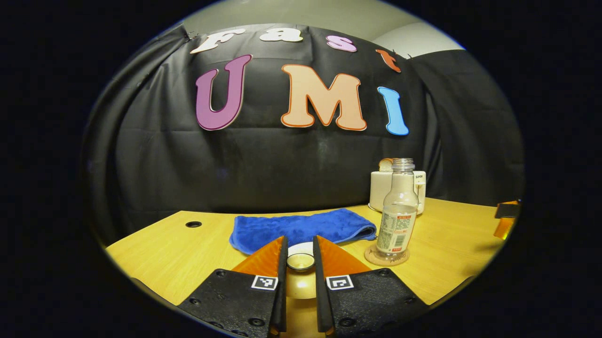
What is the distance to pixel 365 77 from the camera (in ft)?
1.762

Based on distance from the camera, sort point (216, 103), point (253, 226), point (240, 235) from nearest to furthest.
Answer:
point (240, 235), point (253, 226), point (216, 103)

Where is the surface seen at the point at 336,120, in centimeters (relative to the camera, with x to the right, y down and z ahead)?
(13.5, -21.7, 51.0)

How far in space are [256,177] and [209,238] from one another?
269mm

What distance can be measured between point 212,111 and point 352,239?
59.3 centimetres

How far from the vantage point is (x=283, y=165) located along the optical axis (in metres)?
0.494

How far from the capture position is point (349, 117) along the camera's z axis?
1.698 feet

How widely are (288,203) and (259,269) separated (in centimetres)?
43.6

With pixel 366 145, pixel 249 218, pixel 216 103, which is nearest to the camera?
pixel 249 218

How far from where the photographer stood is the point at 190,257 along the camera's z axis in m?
0.177

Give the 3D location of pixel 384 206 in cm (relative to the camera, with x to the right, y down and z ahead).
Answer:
(13.2, 6.1, 20.1)

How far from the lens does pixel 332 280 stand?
0.205 ft

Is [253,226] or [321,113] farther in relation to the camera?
[321,113]

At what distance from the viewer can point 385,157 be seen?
22.41 inches

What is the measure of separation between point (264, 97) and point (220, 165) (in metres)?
0.304

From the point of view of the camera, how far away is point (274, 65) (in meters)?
0.452

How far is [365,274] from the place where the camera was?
0.062 metres

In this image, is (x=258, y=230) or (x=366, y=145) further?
(x=366, y=145)

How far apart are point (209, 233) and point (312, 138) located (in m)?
0.457

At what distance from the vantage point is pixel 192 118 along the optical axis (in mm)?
414

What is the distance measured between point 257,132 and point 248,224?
32.3 cm

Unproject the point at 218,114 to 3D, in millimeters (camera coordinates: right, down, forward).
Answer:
(-267, -219, 411)
